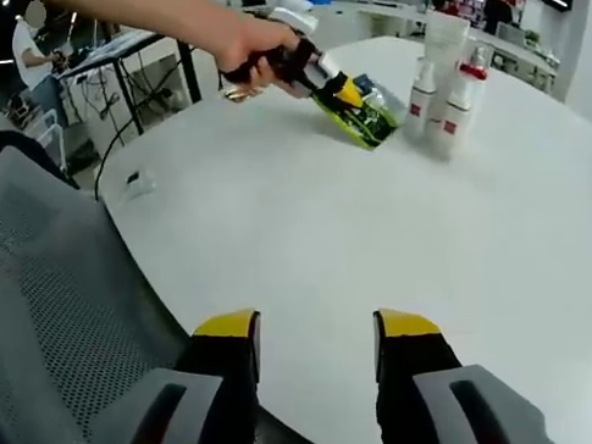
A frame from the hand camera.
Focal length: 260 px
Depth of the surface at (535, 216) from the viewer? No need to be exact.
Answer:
0.24 m from the camera.
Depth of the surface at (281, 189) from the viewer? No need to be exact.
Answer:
0.29 m from the camera.
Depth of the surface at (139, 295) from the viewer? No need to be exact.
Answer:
0.21 m from the camera.
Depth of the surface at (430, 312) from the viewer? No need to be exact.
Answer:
0.19 m from the camera.
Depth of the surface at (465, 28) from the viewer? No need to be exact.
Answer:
0.19 m from the camera.
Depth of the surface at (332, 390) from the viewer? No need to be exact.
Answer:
0.16 m from the camera.
